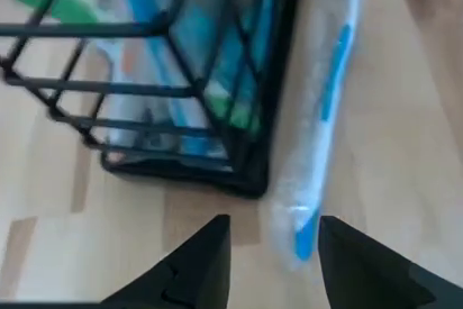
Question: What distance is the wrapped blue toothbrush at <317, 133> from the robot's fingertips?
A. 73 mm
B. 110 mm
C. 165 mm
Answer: A

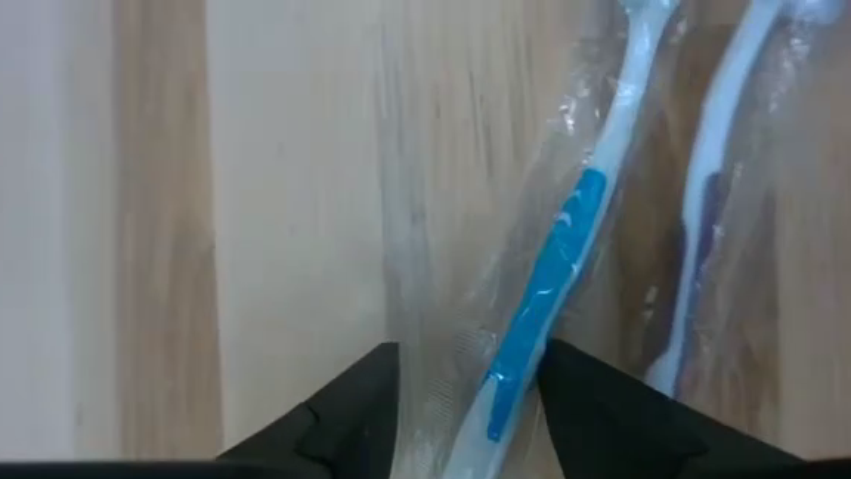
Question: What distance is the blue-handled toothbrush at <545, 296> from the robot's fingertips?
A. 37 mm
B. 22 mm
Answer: B

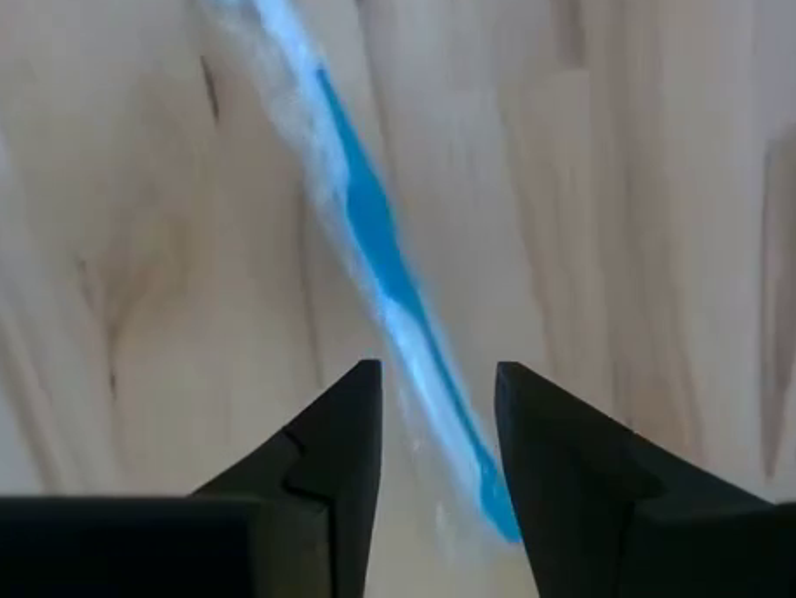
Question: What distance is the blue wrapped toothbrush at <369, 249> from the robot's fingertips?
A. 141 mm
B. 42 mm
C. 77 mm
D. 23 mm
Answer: B

